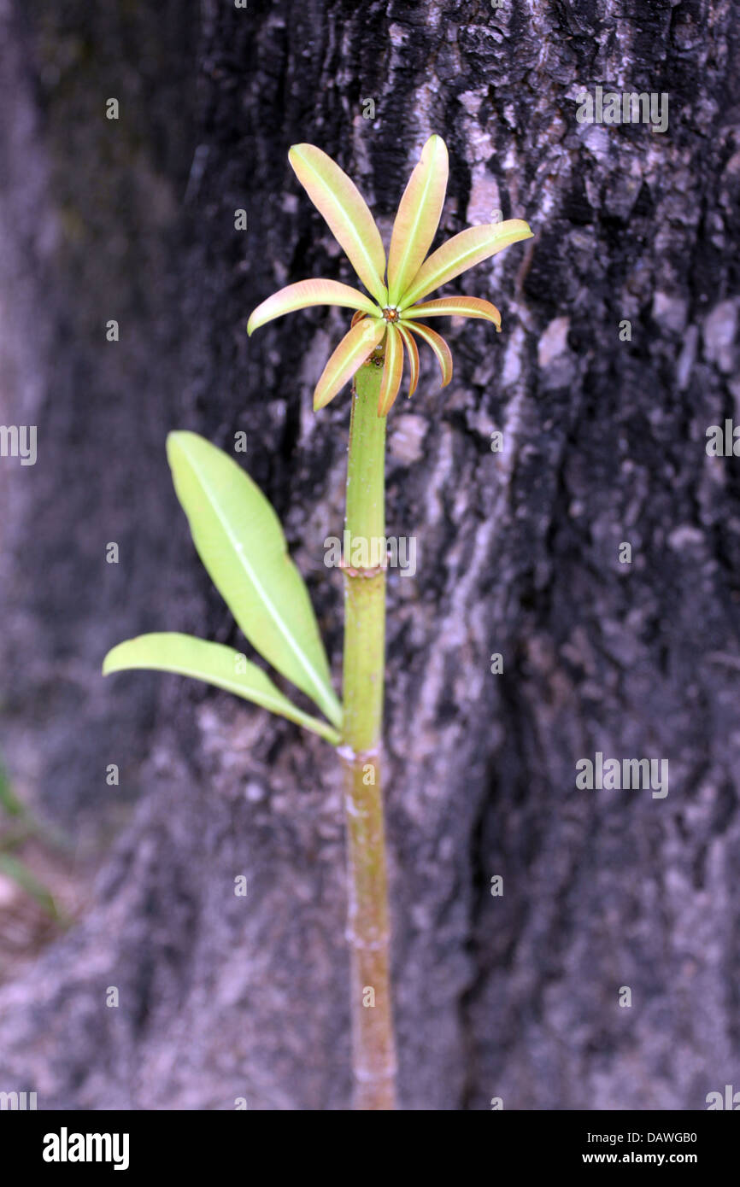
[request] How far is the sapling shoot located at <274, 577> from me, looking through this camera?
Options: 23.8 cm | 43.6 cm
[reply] 23.8 cm
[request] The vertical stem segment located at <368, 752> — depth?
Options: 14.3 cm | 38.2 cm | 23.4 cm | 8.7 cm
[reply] 23.4 cm
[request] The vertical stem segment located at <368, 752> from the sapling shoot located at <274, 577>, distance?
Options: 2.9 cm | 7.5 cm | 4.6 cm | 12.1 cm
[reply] 4.6 cm
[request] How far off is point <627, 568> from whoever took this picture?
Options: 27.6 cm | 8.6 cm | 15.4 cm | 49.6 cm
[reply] 27.6 cm
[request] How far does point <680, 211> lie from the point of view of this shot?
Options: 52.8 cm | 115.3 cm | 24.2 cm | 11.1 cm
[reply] 24.2 cm
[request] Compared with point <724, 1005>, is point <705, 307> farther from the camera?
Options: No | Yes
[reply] No
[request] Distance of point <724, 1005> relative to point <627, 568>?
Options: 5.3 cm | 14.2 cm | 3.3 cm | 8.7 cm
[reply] 14.2 cm
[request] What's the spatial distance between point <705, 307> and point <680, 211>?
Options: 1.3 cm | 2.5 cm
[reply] 2.5 cm
